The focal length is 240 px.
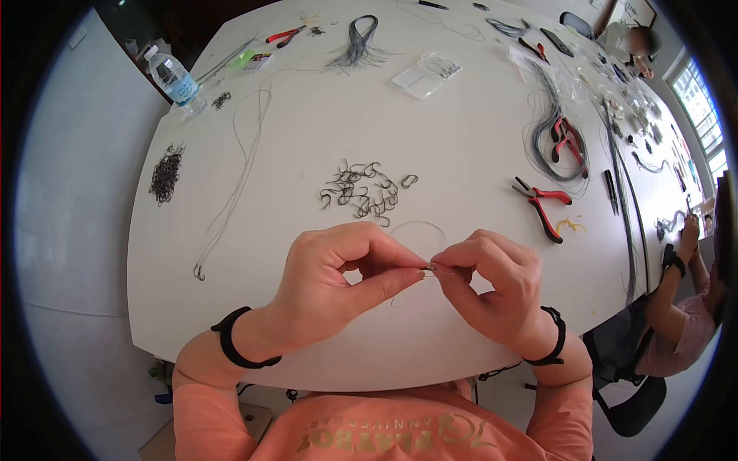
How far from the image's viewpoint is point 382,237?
154 mm

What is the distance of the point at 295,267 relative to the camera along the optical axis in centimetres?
14.5

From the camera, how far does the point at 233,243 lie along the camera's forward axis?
0.30m

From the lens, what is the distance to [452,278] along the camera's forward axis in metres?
0.16

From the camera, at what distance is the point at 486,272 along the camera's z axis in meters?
0.14

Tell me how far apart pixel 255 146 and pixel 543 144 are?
49.5 centimetres

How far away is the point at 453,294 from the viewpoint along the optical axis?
16.4cm

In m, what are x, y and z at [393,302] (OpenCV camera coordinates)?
(0.018, 0.071, 0.222)

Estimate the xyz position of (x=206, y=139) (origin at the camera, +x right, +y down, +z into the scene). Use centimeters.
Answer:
(-32.1, -17.2, 34.1)

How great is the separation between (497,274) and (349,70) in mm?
413

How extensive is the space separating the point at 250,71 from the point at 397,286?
0.55 meters

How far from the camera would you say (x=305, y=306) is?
144 millimetres

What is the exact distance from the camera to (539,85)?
348 mm

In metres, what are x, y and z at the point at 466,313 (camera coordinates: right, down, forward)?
(0.070, 0.064, 0.162)

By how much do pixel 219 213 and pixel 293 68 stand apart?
0.32 meters

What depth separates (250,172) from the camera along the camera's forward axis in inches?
12.69

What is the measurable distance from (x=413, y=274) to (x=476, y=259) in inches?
1.74
